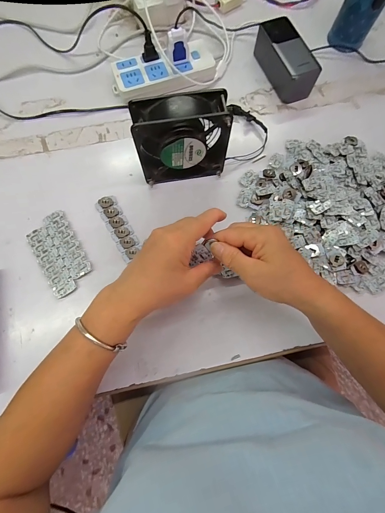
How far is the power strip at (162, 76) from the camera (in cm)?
44.2
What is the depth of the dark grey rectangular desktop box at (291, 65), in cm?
43.4
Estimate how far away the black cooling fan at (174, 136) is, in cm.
35.2
